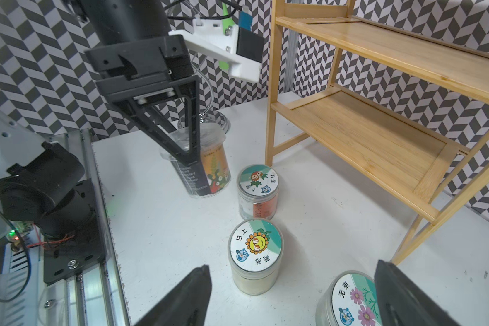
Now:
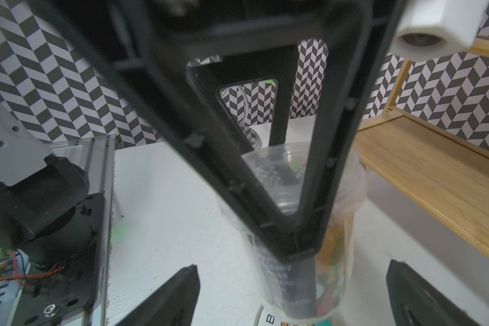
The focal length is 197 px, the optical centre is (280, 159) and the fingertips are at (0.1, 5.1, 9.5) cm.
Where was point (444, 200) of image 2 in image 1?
[352, 149]
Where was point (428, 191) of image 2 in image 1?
[344, 144]
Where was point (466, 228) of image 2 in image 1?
[360, 163]
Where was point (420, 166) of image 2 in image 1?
[344, 128]
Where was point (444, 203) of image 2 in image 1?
[352, 150]
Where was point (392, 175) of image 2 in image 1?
[319, 135]
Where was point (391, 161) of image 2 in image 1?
[322, 126]
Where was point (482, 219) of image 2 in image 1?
[375, 158]
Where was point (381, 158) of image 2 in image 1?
[315, 124]
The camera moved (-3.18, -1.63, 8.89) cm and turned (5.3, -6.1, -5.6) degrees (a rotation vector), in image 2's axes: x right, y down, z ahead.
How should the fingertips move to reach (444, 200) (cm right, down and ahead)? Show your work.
Same point in image 1: (352, 149)
Lens distortion: small
Corrected for the turn = (352, 149) rotated by (-5.3, 6.1, 5.6) degrees = (377, 176)
Disparity in x = 377 - 444 = -67 px
Pixels from centre = 377 - 280 = 97 px
Depth = (focal length * move right - pixels from centre * move ahead) / disparity = (197 * (-3.18) - 97 * 8.89) / (-67) = (-626.46 - 862.33) / (-67) = -1488.79 / (-67) = 22.2 cm
Right of the camera ~ 18.4 cm
Down from the camera ~ 4.3 cm
Offset = (right, down, depth) - fingertips = (18.4, 4.3, 22.2) - (0.1, 5.1, 9.5) = (18.3, -0.8, 12.7) cm
Between the fingers? no
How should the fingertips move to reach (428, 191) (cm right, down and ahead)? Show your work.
Same point in image 1: (344, 144)
Lens distortion: small
Corrected for the turn = (344, 144) rotated by (-5.3, 6.1, 5.6) degrees = (368, 170)
Disparity in x = 368 - 428 = -60 px
Pixels from centre = 368 - 280 = 88 px
Depth = (focal length * move right - pixels from centre * move ahead) / disparity = (197 * (-3.18) - 88 * 8.89) / (-60) = (-626.46 - 782.32) / (-60) = -1408.78 / (-60) = 23.5 cm
Right of the camera ~ 17.6 cm
Down from the camera ~ 3.5 cm
Offset = (right, down, depth) - fingertips = (17.6, 3.5, 23.5) - (0.1, 5.1, 9.5) = (17.5, -1.6, 14.0) cm
Between the fingers? no
